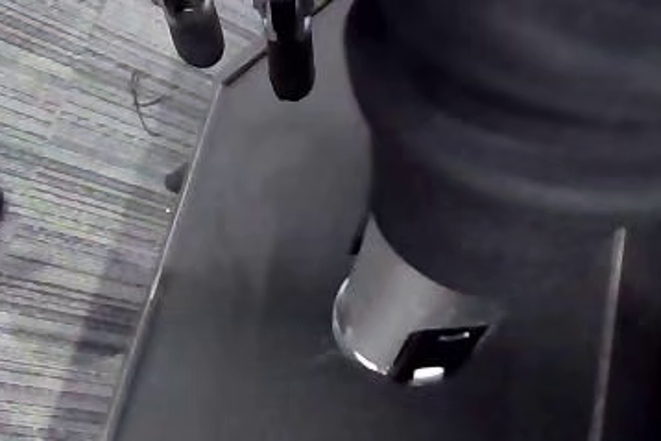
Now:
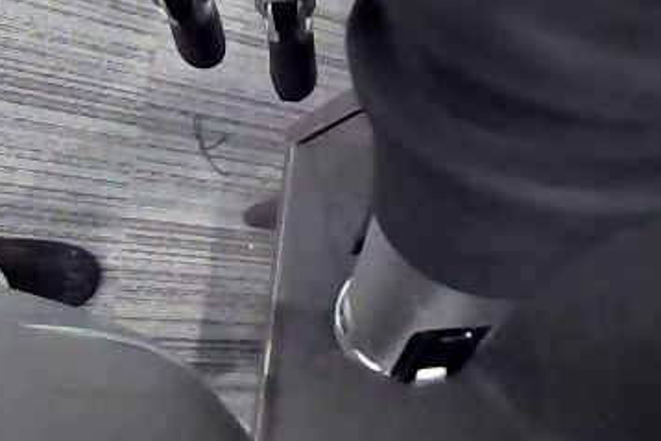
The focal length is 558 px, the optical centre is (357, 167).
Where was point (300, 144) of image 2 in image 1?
[226, 87]
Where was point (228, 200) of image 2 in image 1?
[152, 160]
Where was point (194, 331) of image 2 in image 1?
[91, 284]
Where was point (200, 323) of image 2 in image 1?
[99, 278]
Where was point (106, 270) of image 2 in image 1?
[9, 204]
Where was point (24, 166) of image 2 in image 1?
out of view
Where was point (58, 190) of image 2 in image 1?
out of view
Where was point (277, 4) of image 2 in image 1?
on the gripper
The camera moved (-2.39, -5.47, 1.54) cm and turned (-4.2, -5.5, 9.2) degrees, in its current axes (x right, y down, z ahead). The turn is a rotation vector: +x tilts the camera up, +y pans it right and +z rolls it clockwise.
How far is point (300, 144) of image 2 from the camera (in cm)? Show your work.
Same point in image 1: (226, 87)
Lens distortion: small
With the camera's turn undone = (226, 87) rotated by (4.2, 5.5, -9.2) degrees = (266, 64)
Disparity in y = 64 - 144 = -80 px
Pixels from centre = 64 - 167 = -103 px
Depth = (focal length · move down - pixels from centre · move ahead) / disparity = (558 · (-5.47) - (-103) · 1.54) / (-80) = (-3052.26 - (-158.62)) / (-80) = -2893.64 / (-80) = 36.2 cm
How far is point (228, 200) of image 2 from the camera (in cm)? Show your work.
Same point in image 1: (152, 160)
Lens distortion: small
With the camera's turn undone = (152, 160) rotated by (4.2, 5.5, -9.2) degrees = (209, 148)
Disparity in y = 148 - 200 = -52 px
Pixels from centre = 148 - 167 = -19 px
Depth = (focal length · move down - pixels from centre · move ahead) / disparity = (558 · (-5.47) - (-19) · 1.54) / (-52) = (-3052.26 - (-29.26)) / (-52) = -3023 / (-52) = 58.1 cm
